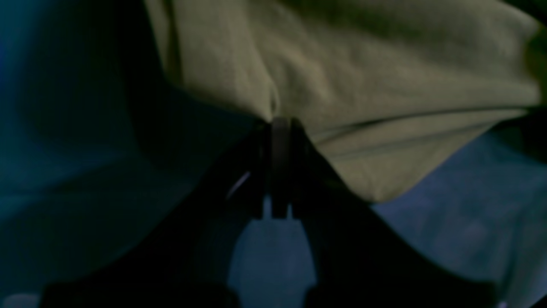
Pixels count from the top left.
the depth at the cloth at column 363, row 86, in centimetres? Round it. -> 14 centimeters
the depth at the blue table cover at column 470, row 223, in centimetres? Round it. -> 18 centimeters
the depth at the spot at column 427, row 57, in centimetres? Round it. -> 15 centimeters
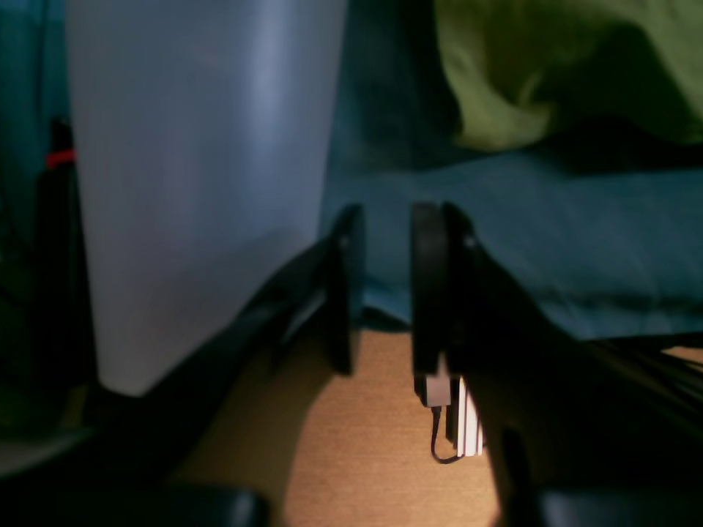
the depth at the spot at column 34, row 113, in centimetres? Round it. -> 18 centimeters
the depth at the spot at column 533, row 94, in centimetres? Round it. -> 17 centimeters
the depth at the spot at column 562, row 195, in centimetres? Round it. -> 18 centimeters
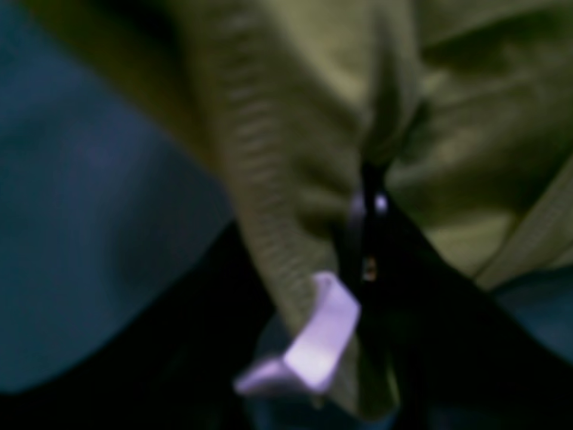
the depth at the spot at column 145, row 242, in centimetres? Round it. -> 15 centimeters
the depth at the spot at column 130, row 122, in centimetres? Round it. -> 14 centimeters
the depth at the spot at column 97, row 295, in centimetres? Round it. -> 17 centimeters
